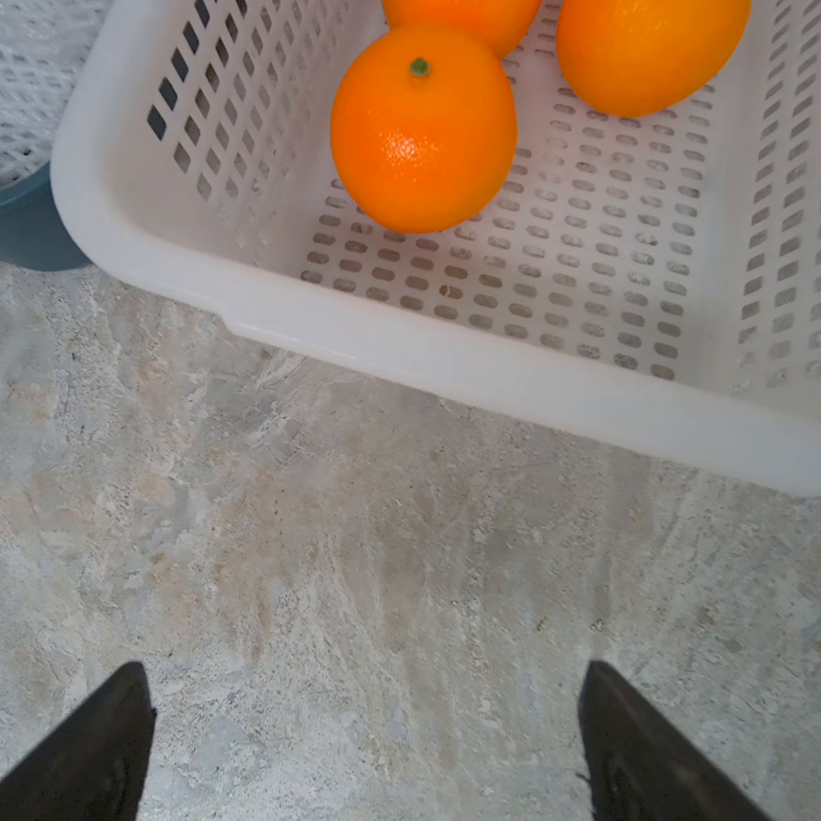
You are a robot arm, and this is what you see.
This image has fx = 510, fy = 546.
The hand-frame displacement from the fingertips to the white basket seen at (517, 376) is 0.038 m to the right, 0.037 m up and 0.049 m forward.
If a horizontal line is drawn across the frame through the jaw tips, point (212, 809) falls below it.
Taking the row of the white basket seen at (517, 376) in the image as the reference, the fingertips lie below it.
